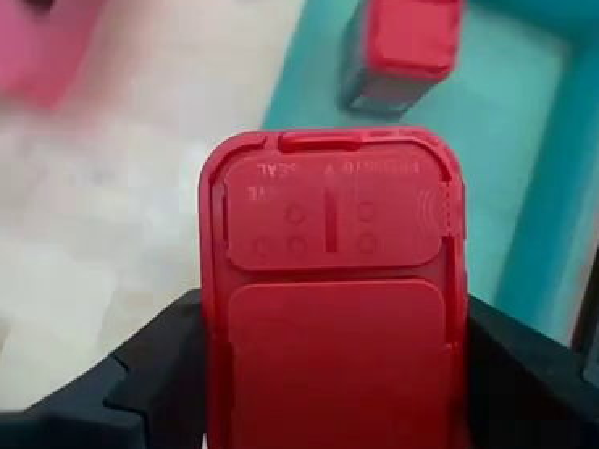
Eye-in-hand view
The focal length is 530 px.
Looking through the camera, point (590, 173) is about 12.9 in away.
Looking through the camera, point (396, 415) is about 3.6 in away.
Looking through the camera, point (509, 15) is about 13.9 in away.
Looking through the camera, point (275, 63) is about 13.5 in away.
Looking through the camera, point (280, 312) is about 3.6 in away.
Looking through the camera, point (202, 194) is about 3.7 in away.
